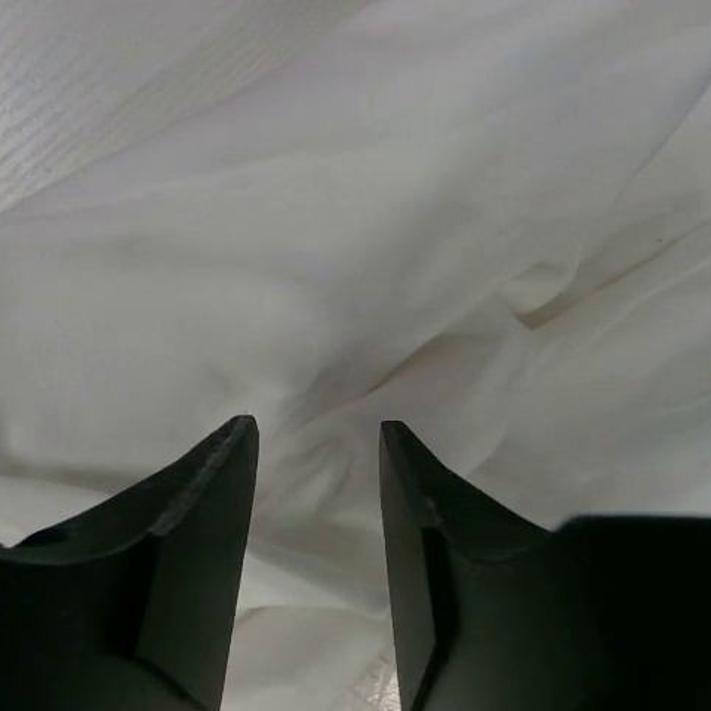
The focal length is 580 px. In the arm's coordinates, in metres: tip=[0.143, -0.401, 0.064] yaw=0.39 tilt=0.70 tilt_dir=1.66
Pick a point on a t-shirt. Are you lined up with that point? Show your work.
T-shirt: pixel (357, 222)
Where the gripper would land, going straight down: (295, 400)
Offset right in the picture ≈ 0.018 m
Offset up in the picture ≈ 0.053 m
Picture right, in the arm's axes = (cos(yaw), sin(yaw)) = (cos(0.39), sin(0.39)) = (0.925, 0.380)
Picture up, in the arm's axes = (-sin(yaw), cos(yaw)) = (-0.380, 0.925)
Move = offset right × picture right + offset up × picture up = 0.018 × (0.925, 0.380) + 0.053 × (-0.380, 0.925) = (-0.003, 0.056) m
Target = tip + move = (0.143, -0.401) + (-0.003, 0.056) = (0.140, -0.345) m
Length of the move = √((-0.003)² + 0.056²) = 0.056 m
Lined up (within 0.02 m)? 0.056 ≥ 0.02, so no
